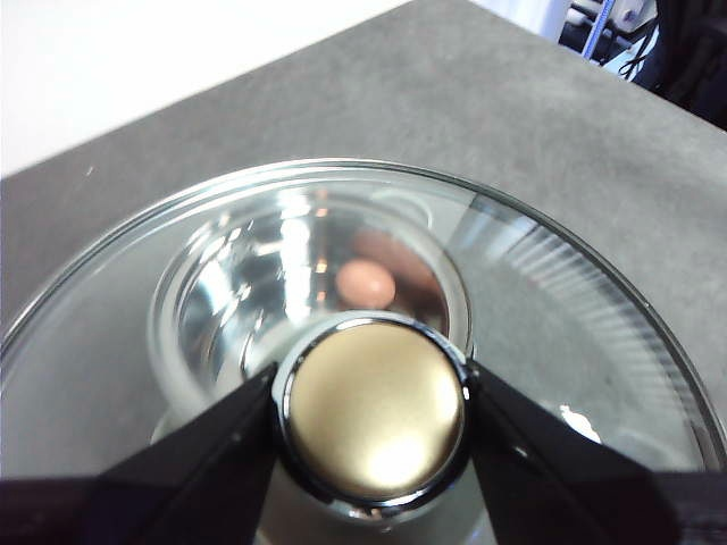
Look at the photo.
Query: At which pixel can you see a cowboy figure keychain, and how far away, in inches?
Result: I can't see the cowboy figure keychain here.
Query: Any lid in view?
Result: yes
